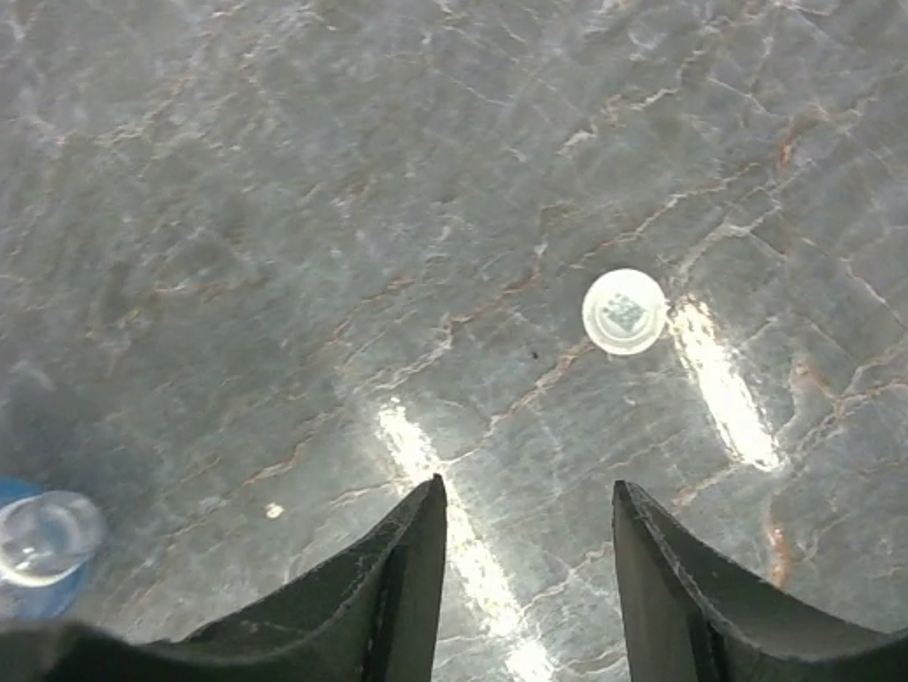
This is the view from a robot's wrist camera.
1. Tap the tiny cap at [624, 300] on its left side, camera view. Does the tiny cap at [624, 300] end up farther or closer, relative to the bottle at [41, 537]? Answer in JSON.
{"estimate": "farther"}
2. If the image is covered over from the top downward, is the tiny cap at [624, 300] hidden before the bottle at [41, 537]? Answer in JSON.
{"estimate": "yes"}
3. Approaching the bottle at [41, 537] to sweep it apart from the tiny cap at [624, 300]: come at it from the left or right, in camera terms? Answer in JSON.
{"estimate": "right"}
